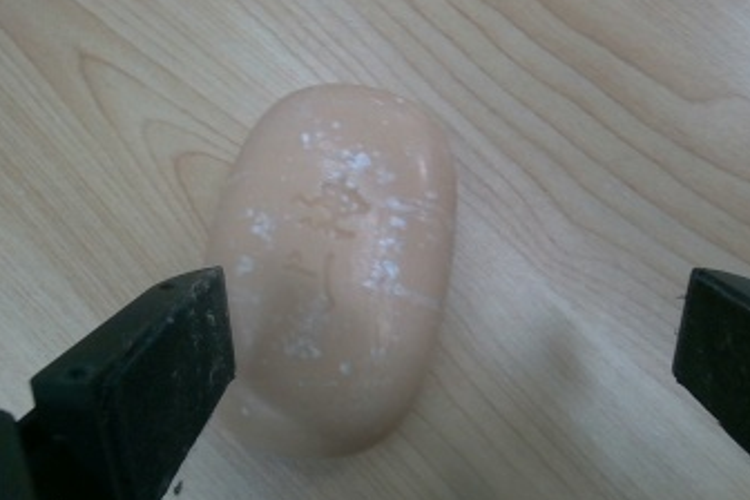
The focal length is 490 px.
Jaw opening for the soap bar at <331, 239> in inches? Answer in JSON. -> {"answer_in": 2.2}
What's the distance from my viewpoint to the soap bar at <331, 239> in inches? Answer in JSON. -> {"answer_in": 4.5}
